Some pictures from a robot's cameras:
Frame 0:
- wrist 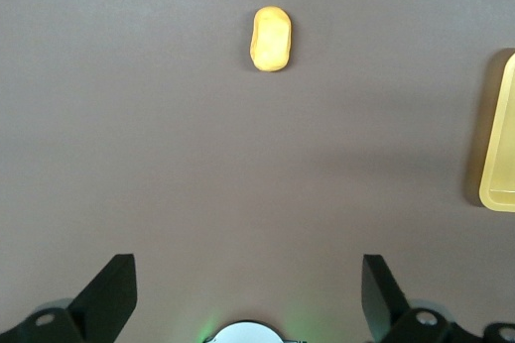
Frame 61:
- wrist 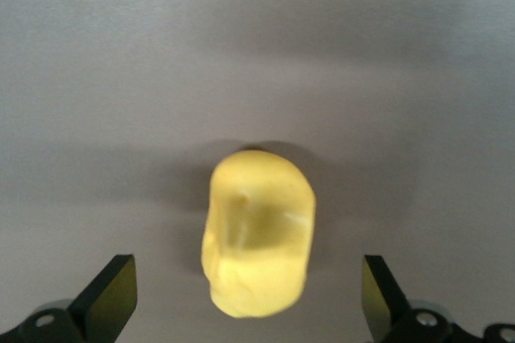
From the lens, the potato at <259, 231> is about 17 cm away.
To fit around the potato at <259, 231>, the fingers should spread 5 cm.
